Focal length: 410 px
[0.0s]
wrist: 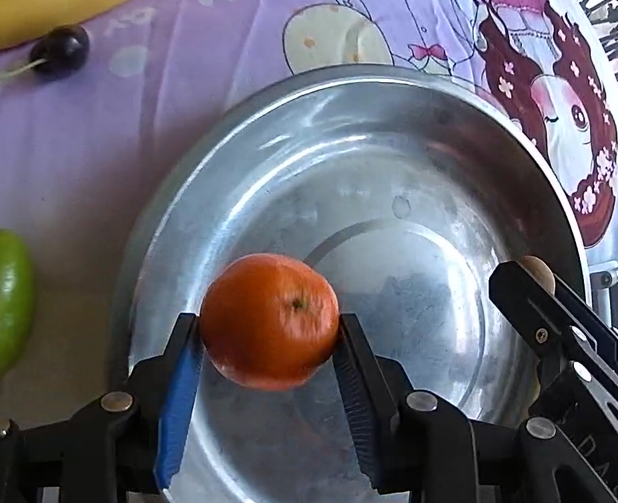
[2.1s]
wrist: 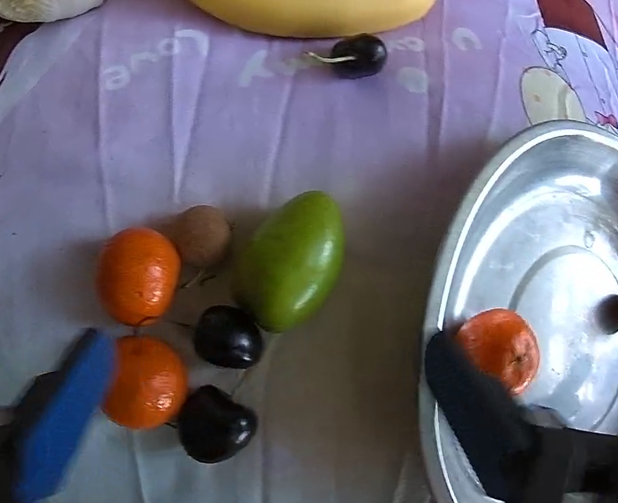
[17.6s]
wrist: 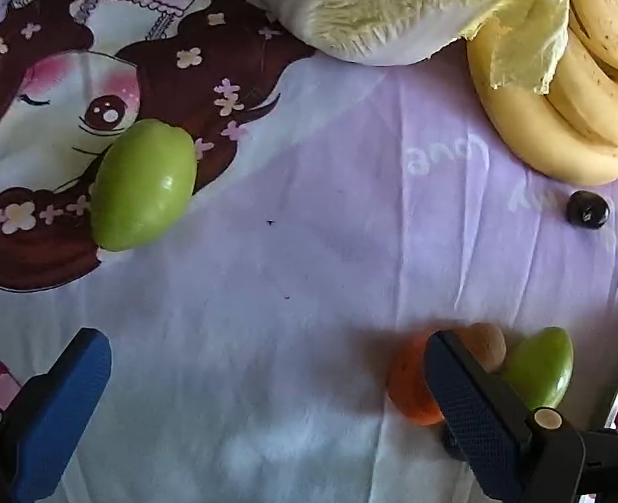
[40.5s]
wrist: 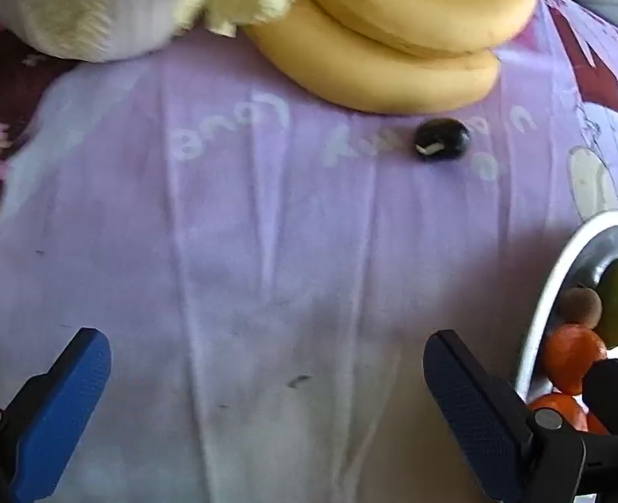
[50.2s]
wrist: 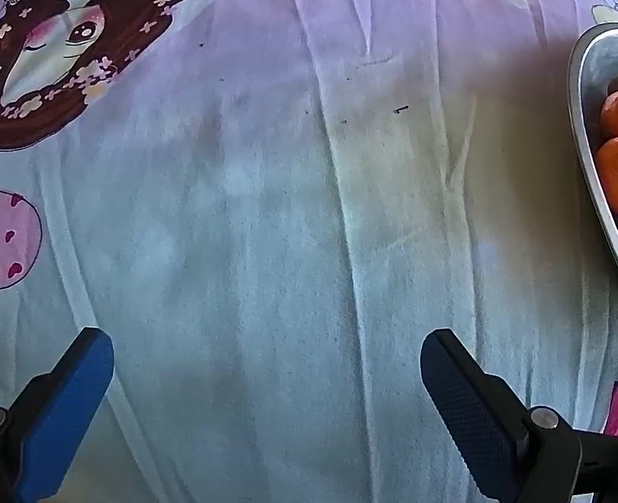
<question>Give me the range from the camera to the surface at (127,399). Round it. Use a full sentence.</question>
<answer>The estimated depth of the surface at (127,399) from the camera is 14 centimeters.</answer>
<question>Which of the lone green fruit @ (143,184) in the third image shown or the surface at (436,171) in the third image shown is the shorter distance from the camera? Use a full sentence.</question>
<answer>From the camera's viewpoint, the closer of the lone green fruit @ (143,184) in the third image shown and the surface at (436,171) in the third image shown is the lone green fruit @ (143,184) in the third image shown.</answer>
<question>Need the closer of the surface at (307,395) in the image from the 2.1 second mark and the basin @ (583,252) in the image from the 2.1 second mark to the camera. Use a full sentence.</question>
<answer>Between the surface at (307,395) in the image from the 2.1 second mark and the basin @ (583,252) in the image from the 2.1 second mark, the lens is nearest to the surface at (307,395) in the image from the 2.1 second mark.</answer>
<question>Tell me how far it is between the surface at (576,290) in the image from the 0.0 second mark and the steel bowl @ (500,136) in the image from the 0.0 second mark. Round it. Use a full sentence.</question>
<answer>The actual distance between the surface at (576,290) in the image from the 0.0 second mark and the steel bowl @ (500,136) in the image from the 0.0 second mark is close to 9 centimeters.</answer>
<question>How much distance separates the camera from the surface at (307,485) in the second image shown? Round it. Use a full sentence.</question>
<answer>The distance from the camera to the surface at (307,485) in the second image shown comes out to 15 centimeters.</answer>
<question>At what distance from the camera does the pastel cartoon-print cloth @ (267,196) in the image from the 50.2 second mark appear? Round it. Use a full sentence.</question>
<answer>The pastel cartoon-print cloth @ (267,196) in the image from the 50.2 second mark lies at roughly 17 centimeters from the camera.</answer>
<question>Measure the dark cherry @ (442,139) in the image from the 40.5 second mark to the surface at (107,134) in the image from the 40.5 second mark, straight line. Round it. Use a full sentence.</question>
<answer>Between the dark cherry @ (442,139) in the image from the 40.5 second mark and the surface at (107,134) in the image from the 40.5 second mark, the distance is 15 centimeters.</answer>
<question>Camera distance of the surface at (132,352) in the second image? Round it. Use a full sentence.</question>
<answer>The camera is separated from the surface at (132,352) in the second image by 13 centimeters.</answer>
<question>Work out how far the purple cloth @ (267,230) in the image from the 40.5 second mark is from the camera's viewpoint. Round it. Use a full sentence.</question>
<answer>The camera is separated from the purple cloth @ (267,230) in the image from the 40.5 second mark by 16 centimeters.</answer>
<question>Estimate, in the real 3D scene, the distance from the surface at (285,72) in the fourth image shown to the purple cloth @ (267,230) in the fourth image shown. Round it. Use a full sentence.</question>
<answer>In the real scene, the surface at (285,72) in the fourth image shown and the purple cloth @ (267,230) in the fourth image shown are separated by 7 centimeters, point to point.</answer>
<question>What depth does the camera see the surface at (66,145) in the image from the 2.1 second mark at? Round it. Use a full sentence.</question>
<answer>The surface at (66,145) in the image from the 2.1 second mark appears at a camera distance of 16 centimeters.</answer>
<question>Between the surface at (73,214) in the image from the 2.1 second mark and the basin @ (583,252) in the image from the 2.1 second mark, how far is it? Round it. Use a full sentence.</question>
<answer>The basin @ (583,252) in the image from the 2.1 second mark and the surface at (73,214) in the image from the 2.1 second mark are 27 centimeters apart.</answer>
